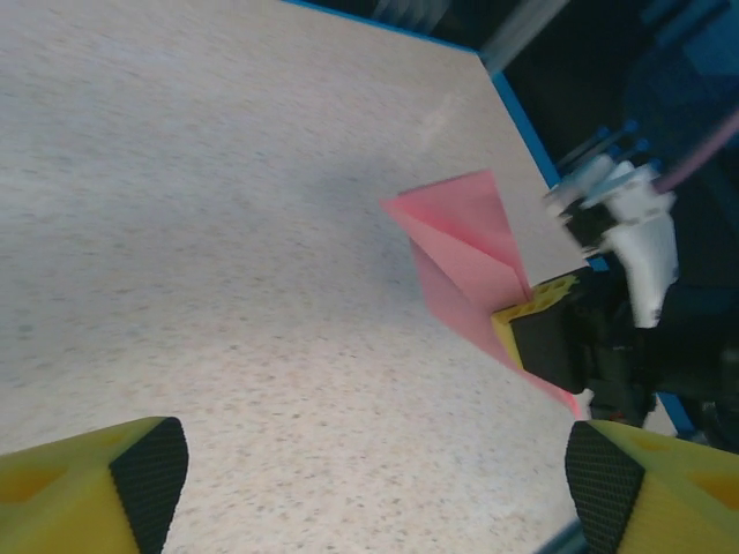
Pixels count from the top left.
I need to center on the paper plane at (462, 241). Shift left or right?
right

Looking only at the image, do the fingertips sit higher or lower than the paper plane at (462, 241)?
lower

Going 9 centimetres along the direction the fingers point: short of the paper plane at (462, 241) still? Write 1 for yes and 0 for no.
1

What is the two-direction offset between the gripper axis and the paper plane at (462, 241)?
5.4 centimetres to the right / 3.8 centimetres down

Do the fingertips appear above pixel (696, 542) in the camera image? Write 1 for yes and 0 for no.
1

